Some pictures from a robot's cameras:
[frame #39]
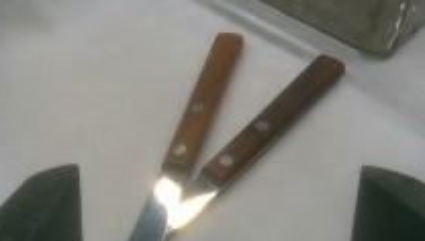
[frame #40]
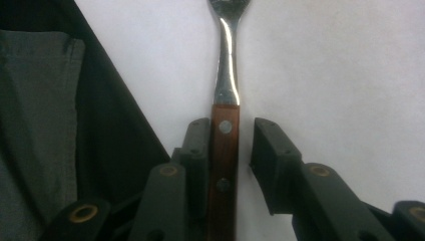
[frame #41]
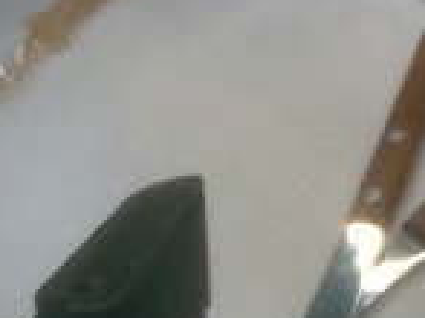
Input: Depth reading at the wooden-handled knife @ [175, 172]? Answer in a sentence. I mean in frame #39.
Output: The depth is 202 millimetres.
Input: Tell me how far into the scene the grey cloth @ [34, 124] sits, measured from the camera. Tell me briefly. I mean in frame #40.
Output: 164 millimetres, roughly.
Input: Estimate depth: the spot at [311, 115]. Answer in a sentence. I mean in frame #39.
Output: It's roughly 230 millimetres from the lens.
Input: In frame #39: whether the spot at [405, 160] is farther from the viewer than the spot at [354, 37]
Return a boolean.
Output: False
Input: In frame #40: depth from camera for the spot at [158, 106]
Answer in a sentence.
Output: Its depth is about 112 millimetres.
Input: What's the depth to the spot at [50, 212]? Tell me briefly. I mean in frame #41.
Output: Around 260 millimetres.
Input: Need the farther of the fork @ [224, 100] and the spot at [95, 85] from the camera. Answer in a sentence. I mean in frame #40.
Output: The spot at [95, 85] sits farther back.
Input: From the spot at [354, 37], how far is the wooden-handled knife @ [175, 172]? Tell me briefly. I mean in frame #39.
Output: Looks like 127 millimetres.
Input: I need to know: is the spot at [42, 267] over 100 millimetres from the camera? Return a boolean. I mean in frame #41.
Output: True
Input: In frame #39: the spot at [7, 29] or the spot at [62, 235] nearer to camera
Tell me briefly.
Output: the spot at [62, 235]
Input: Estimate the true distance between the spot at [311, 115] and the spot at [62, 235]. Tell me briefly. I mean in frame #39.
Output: Around 170 millimetres, point to point.
